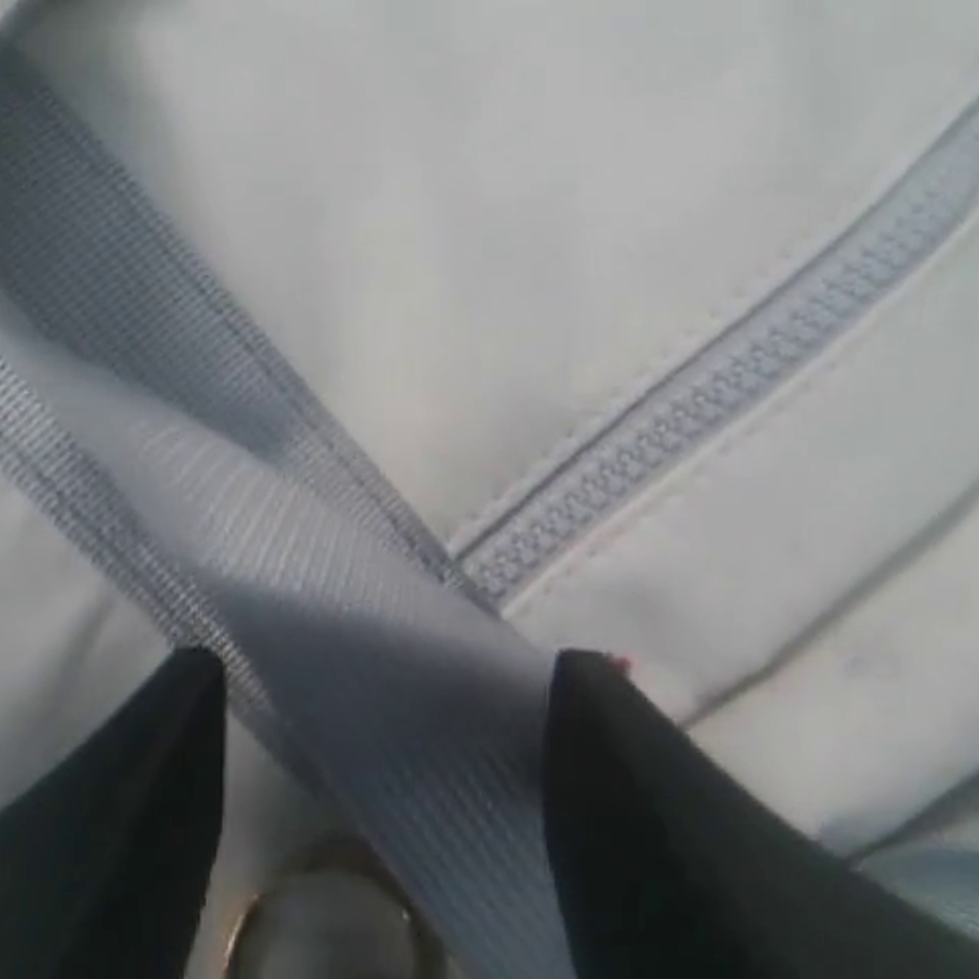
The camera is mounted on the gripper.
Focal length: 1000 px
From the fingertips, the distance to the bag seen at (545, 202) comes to 79 millimetres.
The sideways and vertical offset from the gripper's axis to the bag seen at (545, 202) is 23 millimetres right and 53 millimetres up.
